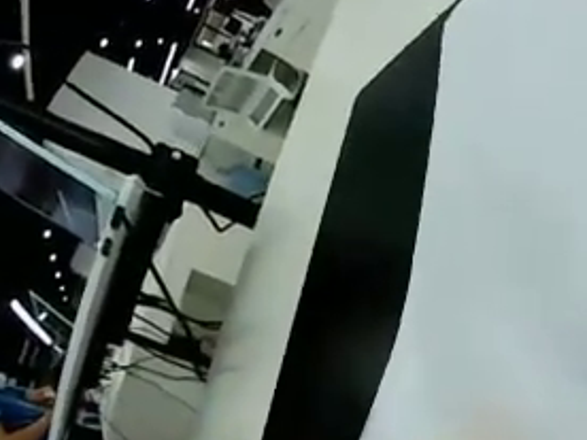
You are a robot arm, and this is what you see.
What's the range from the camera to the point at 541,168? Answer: about 0.122 metres
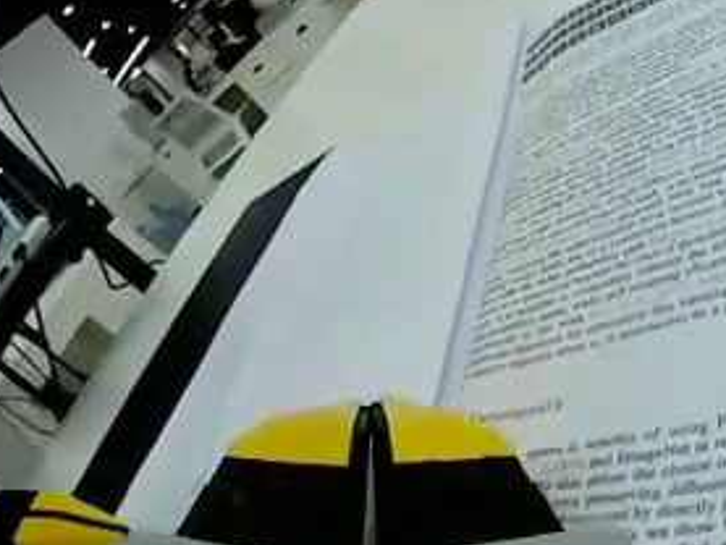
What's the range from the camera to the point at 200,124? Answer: about 3.179 metres
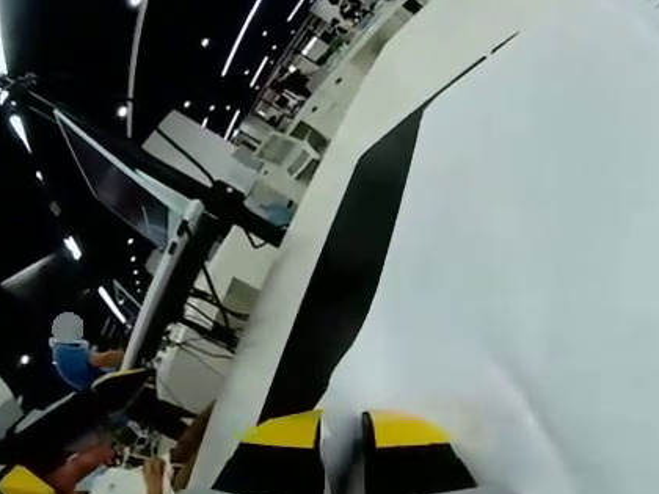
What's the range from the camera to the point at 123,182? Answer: about 0.378 metres
